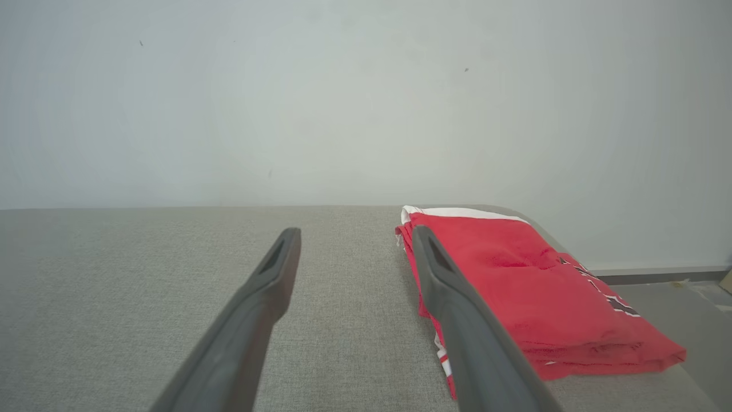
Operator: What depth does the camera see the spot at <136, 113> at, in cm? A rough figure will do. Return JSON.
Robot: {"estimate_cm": 52}
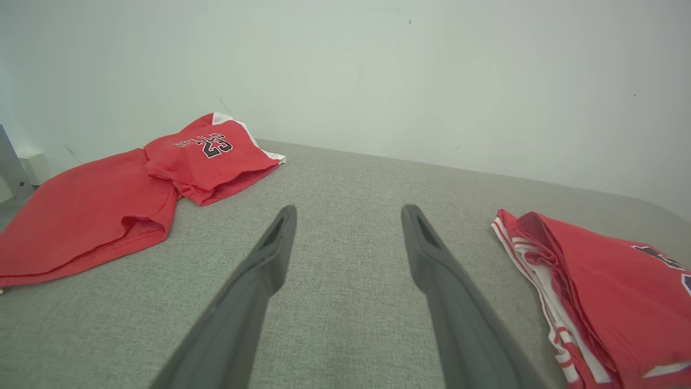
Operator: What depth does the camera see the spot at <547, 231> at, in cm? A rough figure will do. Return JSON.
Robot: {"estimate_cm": 26}
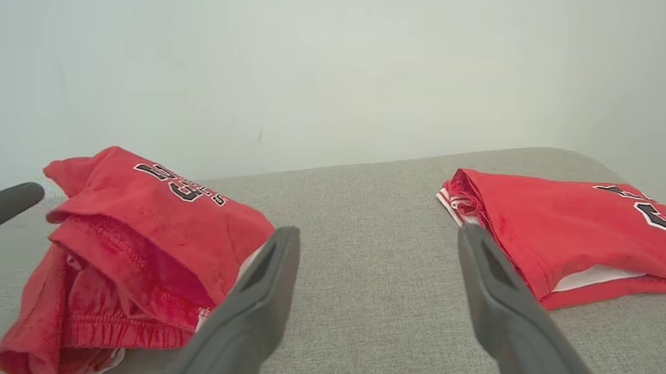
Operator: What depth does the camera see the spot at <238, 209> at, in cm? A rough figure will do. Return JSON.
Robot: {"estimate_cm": 29}
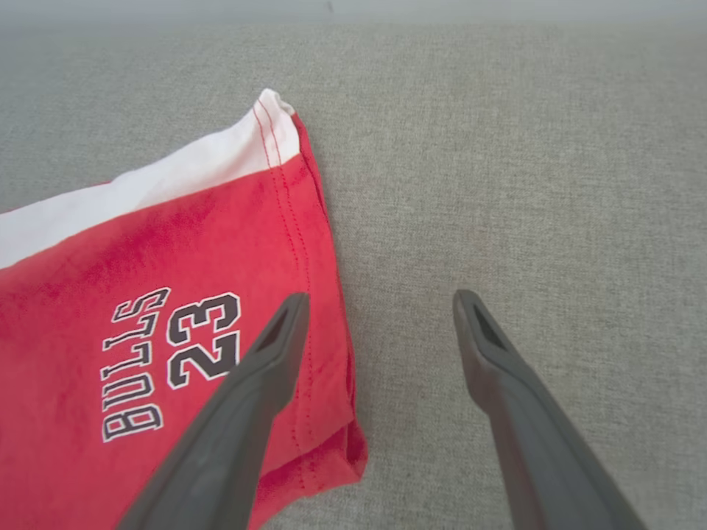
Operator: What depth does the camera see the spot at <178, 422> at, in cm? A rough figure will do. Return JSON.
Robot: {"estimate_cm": 14}
